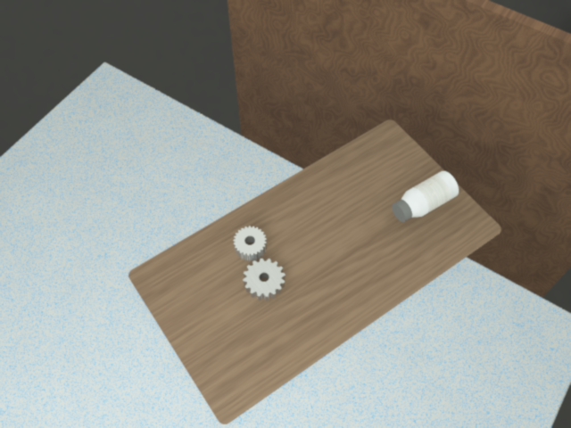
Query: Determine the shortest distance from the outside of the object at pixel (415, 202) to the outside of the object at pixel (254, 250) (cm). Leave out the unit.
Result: 19
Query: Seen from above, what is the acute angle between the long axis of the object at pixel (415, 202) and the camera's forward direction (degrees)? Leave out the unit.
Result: 58
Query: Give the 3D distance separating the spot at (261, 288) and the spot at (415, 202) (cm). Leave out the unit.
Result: 25
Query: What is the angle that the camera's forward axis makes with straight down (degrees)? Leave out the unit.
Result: 30
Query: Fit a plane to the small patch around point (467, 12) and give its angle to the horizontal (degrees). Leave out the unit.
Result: 90
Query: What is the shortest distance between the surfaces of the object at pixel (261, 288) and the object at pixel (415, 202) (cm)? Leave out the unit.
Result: 18
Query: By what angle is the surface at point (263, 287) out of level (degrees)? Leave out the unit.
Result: 0
